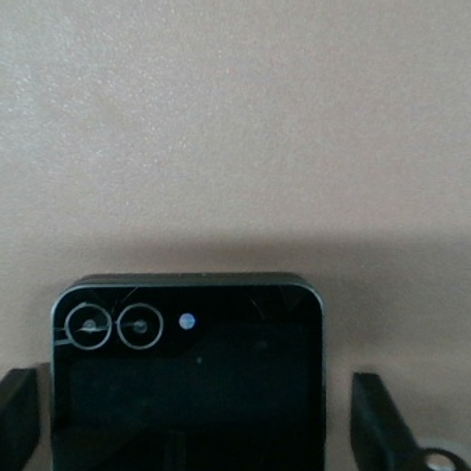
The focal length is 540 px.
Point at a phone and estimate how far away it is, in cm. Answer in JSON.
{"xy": [190, 375], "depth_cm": 13.7}
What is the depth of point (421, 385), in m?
0.16
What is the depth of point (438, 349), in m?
0.16
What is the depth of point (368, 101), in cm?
16.0
